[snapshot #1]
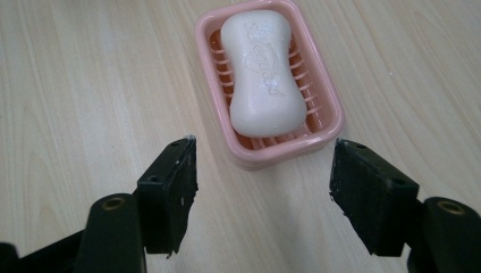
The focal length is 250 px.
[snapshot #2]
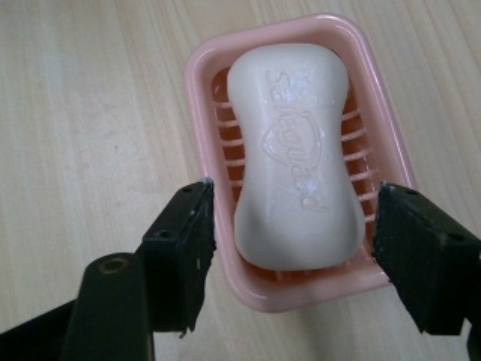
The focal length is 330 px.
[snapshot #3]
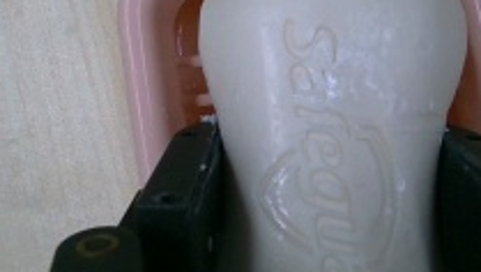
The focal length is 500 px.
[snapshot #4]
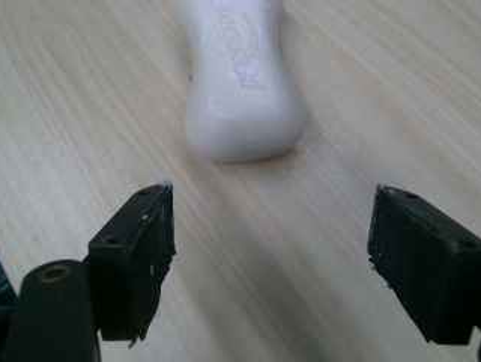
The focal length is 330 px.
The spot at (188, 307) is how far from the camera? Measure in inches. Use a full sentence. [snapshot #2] From the lens, the spot at (188, 307) is about 2.9 inches away.
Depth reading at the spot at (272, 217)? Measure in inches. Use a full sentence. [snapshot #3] The distance between the camera and the spot at (272, 217) comes out to 2.7 inches.
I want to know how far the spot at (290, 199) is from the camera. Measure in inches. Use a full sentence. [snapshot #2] Relative to the camera, the spot at (290, 199) sits at a depth of 4.5 inches.
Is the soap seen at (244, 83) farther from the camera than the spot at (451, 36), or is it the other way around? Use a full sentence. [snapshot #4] Between the soap seen at (244, 83) and the spot at (451, 36), the greater distance from the camera belongs to the spot at (451, 36).
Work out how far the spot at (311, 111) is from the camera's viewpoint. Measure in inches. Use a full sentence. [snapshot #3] The spot at (311, 111) has a depth from the camera of 2.7 inches.
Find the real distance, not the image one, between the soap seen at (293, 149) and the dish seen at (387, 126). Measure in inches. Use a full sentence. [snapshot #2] The soap seen at (293, 149) and the dish seen at (387, 126) are 1.9 inches apart.
